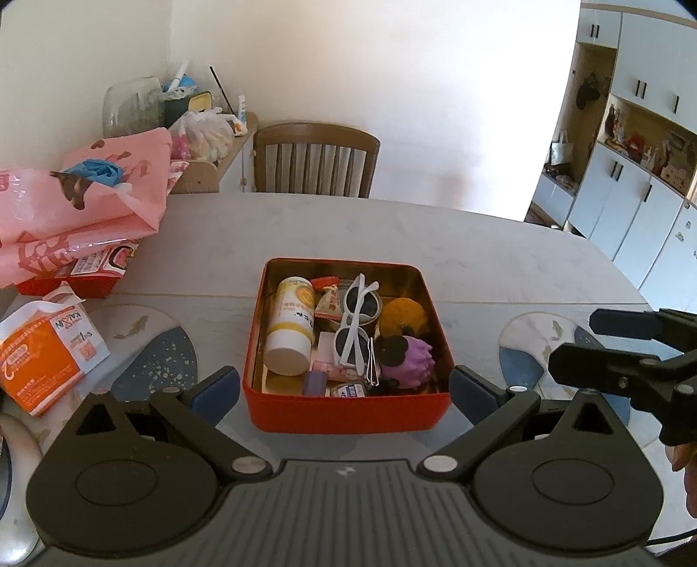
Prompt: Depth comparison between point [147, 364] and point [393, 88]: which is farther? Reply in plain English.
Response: Checking point [147, 364] against point [393, 88], the farther from the camera turns out to be point [393, 88].

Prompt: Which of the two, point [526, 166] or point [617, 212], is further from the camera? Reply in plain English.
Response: Checking point [526, 166] against point [617, 212], the farther from the camera turns out to be point [617, 212].

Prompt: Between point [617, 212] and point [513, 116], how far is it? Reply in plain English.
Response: The vector from point [513, 116] to point [617, 212] has a length of 1494 mm.

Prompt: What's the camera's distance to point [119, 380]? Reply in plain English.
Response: Measured from the camera, point [119, 380] is 278 mm away.

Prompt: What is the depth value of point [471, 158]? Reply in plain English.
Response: The distance between the lens and point [471, 158] is 1244 mm.

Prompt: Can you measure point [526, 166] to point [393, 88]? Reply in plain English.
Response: The 3D distance between point [526, 166] and point [393, 88] comes to 730 mm.

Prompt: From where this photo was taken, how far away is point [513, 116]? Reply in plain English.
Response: Measured from the camera, point [513, 116] is 1114 mm away.

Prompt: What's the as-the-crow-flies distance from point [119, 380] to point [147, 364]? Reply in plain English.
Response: Between point [119, 380] and point [147, 364], the distance is 38 mm.

